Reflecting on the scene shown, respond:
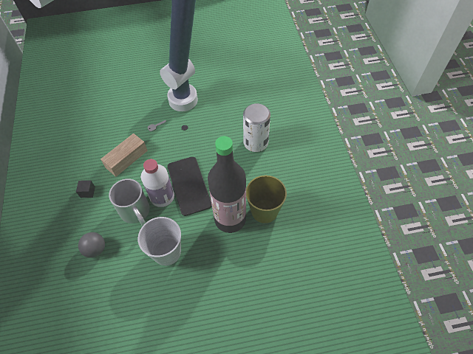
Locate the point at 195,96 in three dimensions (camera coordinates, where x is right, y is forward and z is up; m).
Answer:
(-0.114, 1.115, 0.224)

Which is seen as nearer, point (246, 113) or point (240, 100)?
point (246, 113)

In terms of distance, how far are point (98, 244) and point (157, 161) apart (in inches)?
10.57

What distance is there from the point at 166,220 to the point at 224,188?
172 mm

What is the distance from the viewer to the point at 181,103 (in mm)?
1101

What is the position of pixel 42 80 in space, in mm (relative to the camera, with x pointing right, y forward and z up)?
(-586, 1207, 291)

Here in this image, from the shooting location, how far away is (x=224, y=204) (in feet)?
2.662

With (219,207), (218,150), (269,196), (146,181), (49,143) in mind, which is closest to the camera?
(218,150)

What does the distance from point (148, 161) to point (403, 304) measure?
2.035 ft

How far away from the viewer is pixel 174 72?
1.016 m

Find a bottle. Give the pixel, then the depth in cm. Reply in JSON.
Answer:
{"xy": [228, 189], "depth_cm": 76.6}

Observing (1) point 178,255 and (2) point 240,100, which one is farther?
(2) point 240,100

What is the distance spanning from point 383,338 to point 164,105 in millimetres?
806

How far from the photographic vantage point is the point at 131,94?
1170mm

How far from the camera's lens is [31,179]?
1.022 meters

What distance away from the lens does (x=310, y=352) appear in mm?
793

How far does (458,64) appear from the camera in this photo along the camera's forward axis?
217.5 cm

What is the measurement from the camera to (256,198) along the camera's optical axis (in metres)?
0.953

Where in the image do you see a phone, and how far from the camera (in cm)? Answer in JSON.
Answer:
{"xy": [189, 186], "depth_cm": 99.1}
